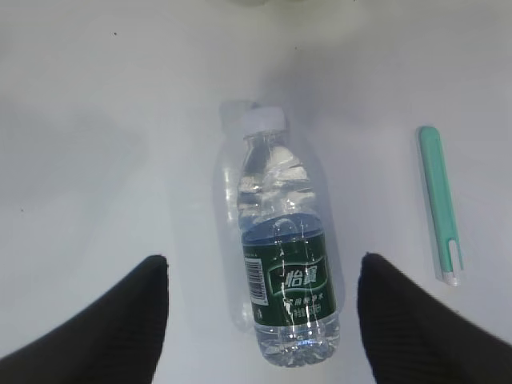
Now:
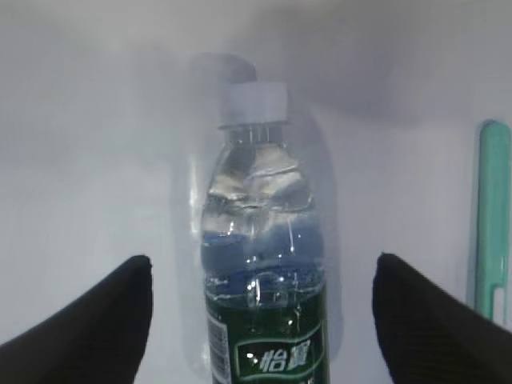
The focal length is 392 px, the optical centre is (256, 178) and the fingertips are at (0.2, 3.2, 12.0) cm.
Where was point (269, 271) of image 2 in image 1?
[284, 220]
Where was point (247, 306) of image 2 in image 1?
[273, 243]
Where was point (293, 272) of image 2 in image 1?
[300, 220]
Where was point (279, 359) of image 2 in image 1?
[297, 277]
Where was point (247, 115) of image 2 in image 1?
[260, 127]
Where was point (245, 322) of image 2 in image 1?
[272, 254]
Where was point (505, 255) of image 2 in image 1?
[451, 216]
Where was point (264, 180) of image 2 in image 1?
[276, 167]
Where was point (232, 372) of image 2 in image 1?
[267, 291]
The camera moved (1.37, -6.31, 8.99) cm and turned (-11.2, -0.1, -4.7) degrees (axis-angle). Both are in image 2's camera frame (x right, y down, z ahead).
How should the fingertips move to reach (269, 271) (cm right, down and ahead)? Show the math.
Same point in image 1: (284, 220)
Lens distortion: small
Without the rotation = (284, 220) rotated by (11.2, 0.1, 4.7) degrees = (284, 145)
Parallax in y = 145 - 271 = -126 px
Pixels from centre = 145 - 178 = -33 px
Depth = (focal length * move down - pixels from centre * move ahead) / parallax = (392 * (-6.31) - (-33) * 8.99) / (-126) = (-2473.52 - (-296.67)) / (-126) = -2176.85 / (-126) = 17.3 cm
Right of the camera = (x - centre x) * depth / focal length = (269 - 256) * 17.3 / 392 = 0.6 cm
Down from the camera = (y - centre y) * depth / focal length = (271 - 178) * 17.3 / 392 = 4.1 cm
Offset = (right, down, depth) - fingertips = (0.6, 4.1, 17.3) - (0.2, 3.2, 12.0) = (0.4, 0.9, 5.3) cm
Between the fingers? no
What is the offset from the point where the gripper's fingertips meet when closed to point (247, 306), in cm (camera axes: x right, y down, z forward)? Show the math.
Same point in image 1: (273, 243)
Lens distortion: small
Without the rotation = (273, 243) rotated by (11.2, 0.1, 4.7) degrees = (271, 167)
Parallax in y = 167 - 306 = -139 px
Pixels from centre = 167 - 178 = -11 px
Depth = (focal length * move down - pixels from centre * move ahead) / parallax = (392 * (-6.31) - (-11) * 8.99) / (-139) = (-2473.52 - (-98.89)) / (-139) = -2374.63 / (-139) = 17.1 cm
Right of the camera = (x - centre x) * depth / focal length = (247 - 256) * 17.1 / 392 = -0.4 cm
Down from the camera = (y - centre y) * depth / focal length = (306 - 178) * 17.1 / 392 = 5.6 cm
Offset = (right, down, depth) - fingertips = (-0.4, 5.6, 17.1) - (0.2, 3.2, 12.0) = (-0.6, 2.4, 5.1) cm
Between the fingers? no
